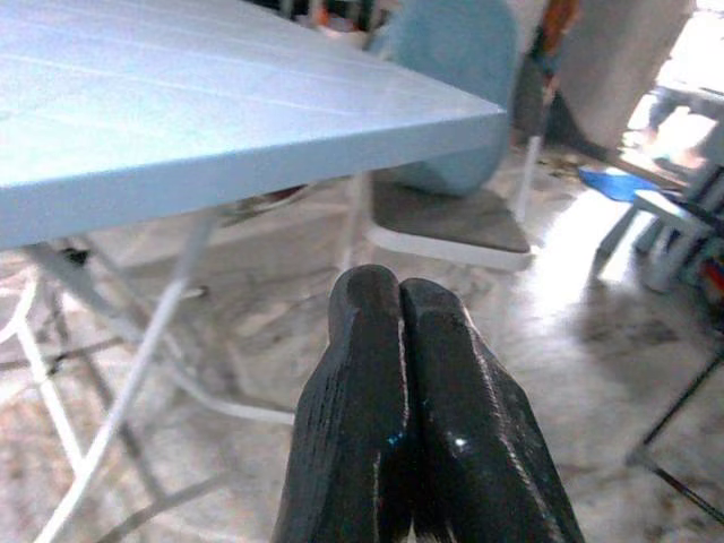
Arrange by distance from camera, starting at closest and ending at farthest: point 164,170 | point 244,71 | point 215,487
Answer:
1. point 164,170
2. point 244,71
3. point 215,487

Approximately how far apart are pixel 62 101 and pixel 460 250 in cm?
71.5

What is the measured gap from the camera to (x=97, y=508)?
770 mm

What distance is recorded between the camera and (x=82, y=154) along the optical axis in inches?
11.80

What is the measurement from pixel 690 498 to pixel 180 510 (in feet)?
3.405

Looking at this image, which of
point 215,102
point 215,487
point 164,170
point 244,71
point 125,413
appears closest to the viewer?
point 164,170

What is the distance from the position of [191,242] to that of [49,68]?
232 mm

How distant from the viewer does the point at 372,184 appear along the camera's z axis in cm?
105.1

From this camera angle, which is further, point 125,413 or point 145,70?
point 125,413

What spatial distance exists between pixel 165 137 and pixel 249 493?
71.2 centimetres

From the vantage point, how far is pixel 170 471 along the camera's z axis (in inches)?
32.98

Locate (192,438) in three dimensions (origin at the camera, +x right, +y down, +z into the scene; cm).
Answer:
(-33.6, 32.9, 89.1)

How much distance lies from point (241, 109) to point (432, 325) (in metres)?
0.391

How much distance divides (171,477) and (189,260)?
477 mm

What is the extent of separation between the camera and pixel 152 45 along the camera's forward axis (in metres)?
0.529

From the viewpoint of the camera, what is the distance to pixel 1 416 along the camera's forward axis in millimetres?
851

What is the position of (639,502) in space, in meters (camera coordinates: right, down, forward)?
(0.581, 0.493, 0.963)

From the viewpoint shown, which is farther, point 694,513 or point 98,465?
point 694,513

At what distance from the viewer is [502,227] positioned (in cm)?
100.2

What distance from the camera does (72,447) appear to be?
74.0 centimetres

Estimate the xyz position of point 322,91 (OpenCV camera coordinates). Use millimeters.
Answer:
(-46, -196, 501)

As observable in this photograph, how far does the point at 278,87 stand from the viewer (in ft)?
1.576

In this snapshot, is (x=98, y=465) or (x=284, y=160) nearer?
(x=284, y=160)
